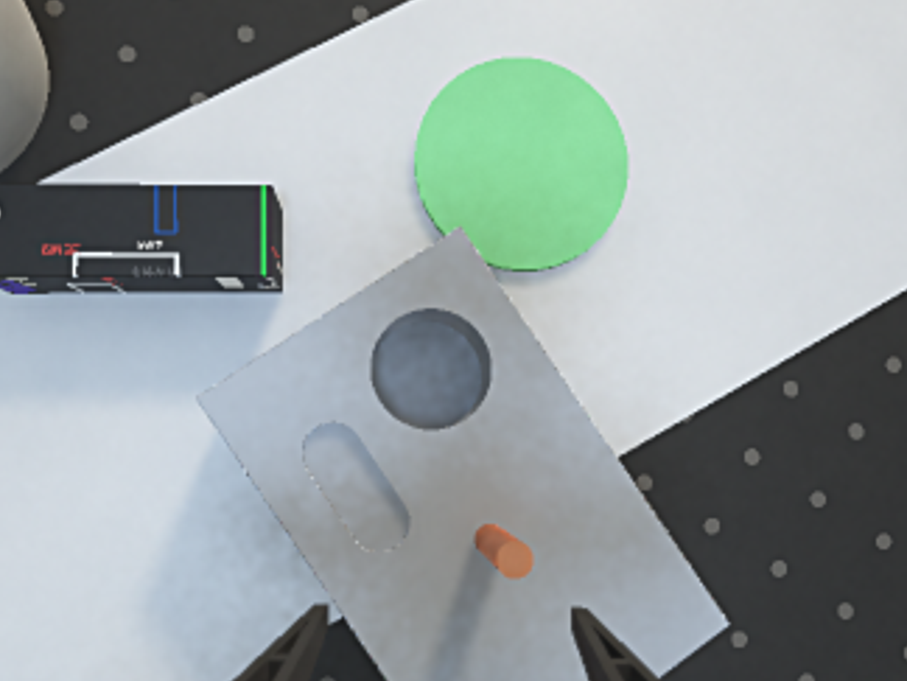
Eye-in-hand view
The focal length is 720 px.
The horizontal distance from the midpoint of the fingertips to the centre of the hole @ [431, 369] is 6.4 centimetres.
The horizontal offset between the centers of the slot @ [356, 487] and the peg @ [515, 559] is 4.9 centimetres.
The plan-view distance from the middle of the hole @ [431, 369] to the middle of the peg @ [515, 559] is 6.2 centimetres.
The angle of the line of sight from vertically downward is 10°.
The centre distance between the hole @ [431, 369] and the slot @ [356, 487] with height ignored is 4.8 centimetres.
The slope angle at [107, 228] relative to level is 0°.
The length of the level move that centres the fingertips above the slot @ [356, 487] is 3.3 centimetres.
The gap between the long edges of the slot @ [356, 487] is 2.1 centimetres.
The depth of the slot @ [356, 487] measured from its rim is 0.3 centimetres.
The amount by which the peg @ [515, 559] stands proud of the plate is 4.5 centimetres.
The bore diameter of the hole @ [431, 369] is 4.2 centimetres.
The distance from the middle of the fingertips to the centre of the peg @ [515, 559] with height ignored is 2.3 centimetres.
